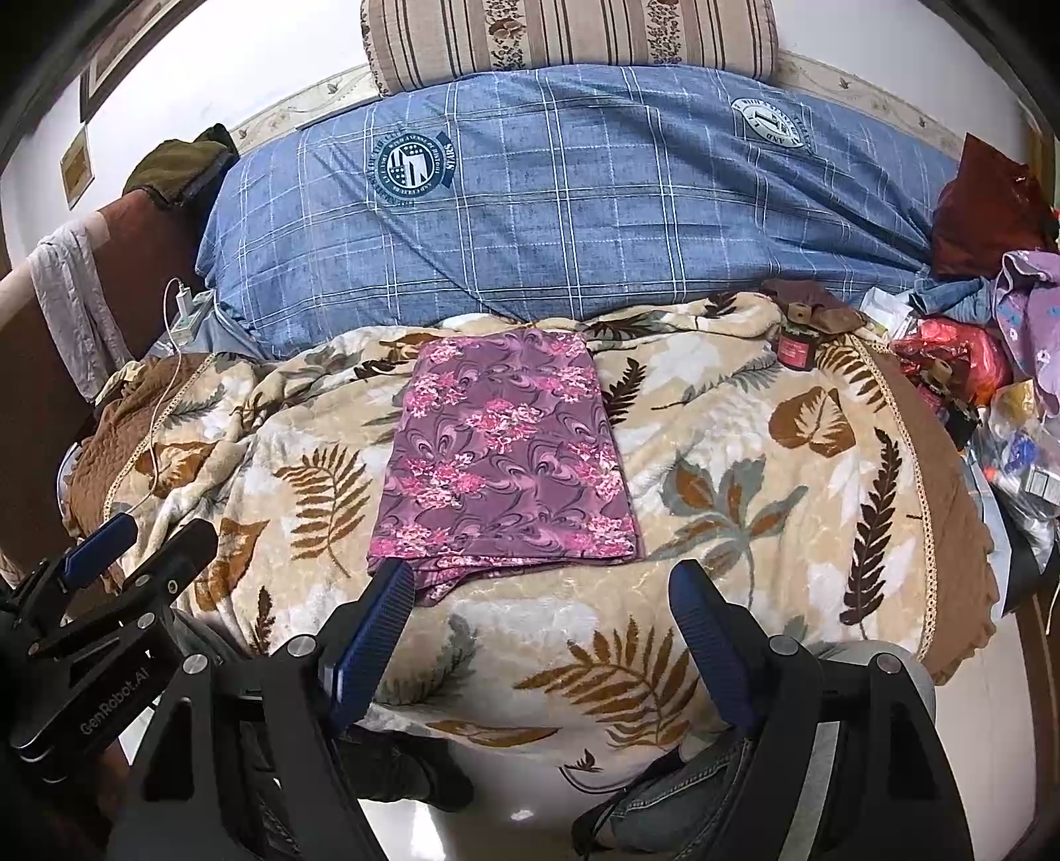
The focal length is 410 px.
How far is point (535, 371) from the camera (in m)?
0.412
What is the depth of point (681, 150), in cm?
44.5
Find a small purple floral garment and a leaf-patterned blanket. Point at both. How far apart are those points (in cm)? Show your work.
Small purple floral garment: at (502, 470), depth ≈ 35.4 cm
Leaf-patterned blanket: at (786, 479), depth ≈ 33.8 cm
Difference in the image plane ≈ 26.9 cm
Depth difference = 35.4 − 33.8 = 1.6 cm
Distance = √(difference in the image plane² + depth difference²) = √(26.9² + 1.6²) = 26.9 cm
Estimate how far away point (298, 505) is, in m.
0.392
